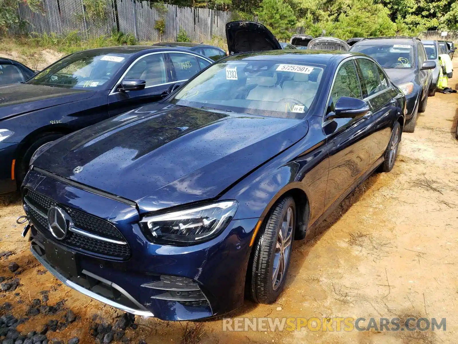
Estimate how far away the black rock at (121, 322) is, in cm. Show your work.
Opposite edges: (124, 314), (124, 330)
Physical size: about 10.4 cm
Apparent size = 330 - 314 = 16 px
Focal length: about 350 px
Distance from the camera = focal length * physical size / apparent size = 350 * 10.4 / 16 = 227.5 cm
